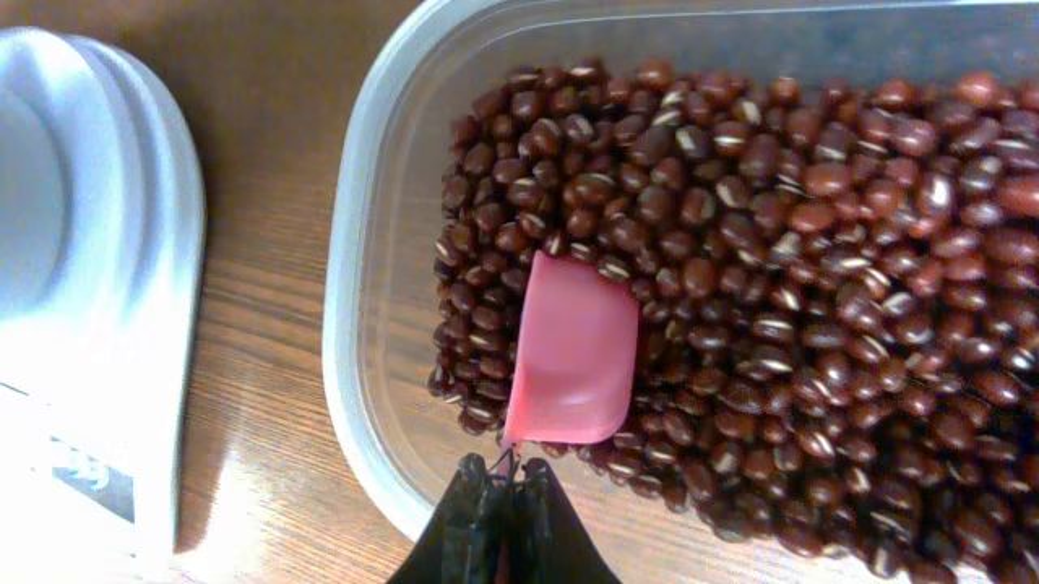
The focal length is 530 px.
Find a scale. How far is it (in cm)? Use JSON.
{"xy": [94, 346], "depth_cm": 21.2}
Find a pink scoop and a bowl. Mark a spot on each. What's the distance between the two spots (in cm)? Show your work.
Pink scoop: pixel (578, 325), depth ~ 10.8 cm
Bowl: pixel (427, 96), depth ~ 10.9 cm
Gap across the image ~ 5.7 cm
Depth gap = 10.9 - 10.8 = 0.1 cm
Total distance = sqrt(gap across the image**2 + depth gap**2) = sqrt(5.7**2 + 0.1**2) = 5.7 cm
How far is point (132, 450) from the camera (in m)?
0.217
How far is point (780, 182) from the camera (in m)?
0.101
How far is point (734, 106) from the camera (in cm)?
10.6
